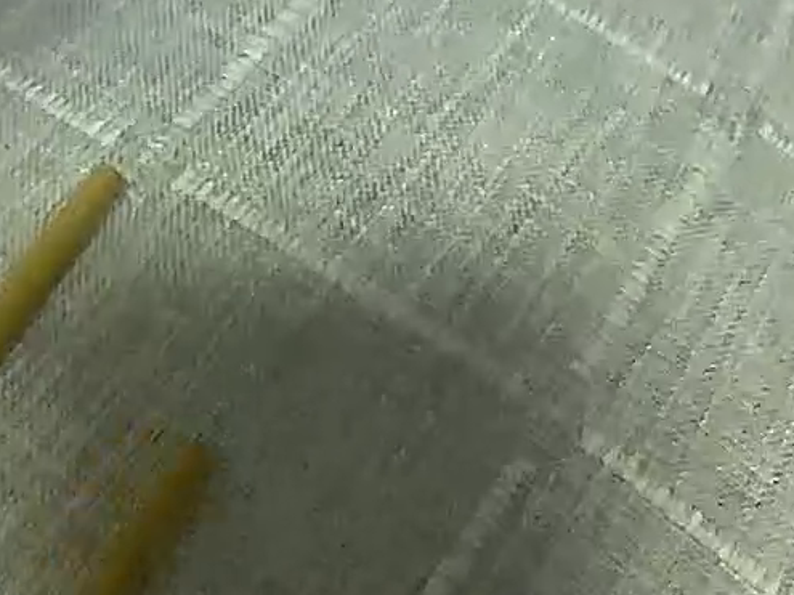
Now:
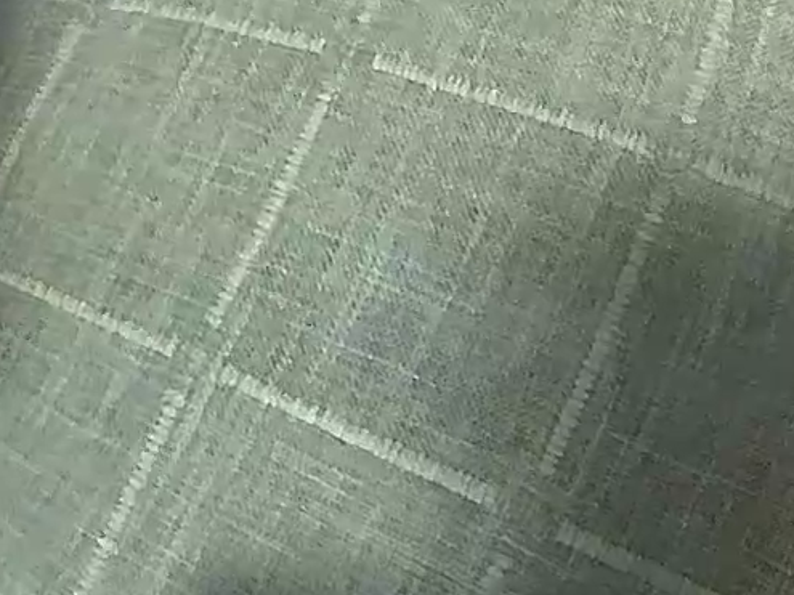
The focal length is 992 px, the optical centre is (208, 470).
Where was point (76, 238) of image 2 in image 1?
[758, 464]
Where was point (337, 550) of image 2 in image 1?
out of view
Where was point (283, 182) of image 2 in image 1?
out of view
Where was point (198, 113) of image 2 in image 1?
out of view
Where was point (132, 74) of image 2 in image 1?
out of view
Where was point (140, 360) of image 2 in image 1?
out of view
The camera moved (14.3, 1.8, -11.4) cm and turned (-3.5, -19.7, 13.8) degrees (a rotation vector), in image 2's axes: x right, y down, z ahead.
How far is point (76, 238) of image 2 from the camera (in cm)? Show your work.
Same point in image 1: (758, 464)
Lens distortion: too large to triangulate
Depth ≈ 20.8 cm
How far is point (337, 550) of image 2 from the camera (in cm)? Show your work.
Same point in image 1: out of view, so can't triangulate
Depth ≈ 17.3 cm
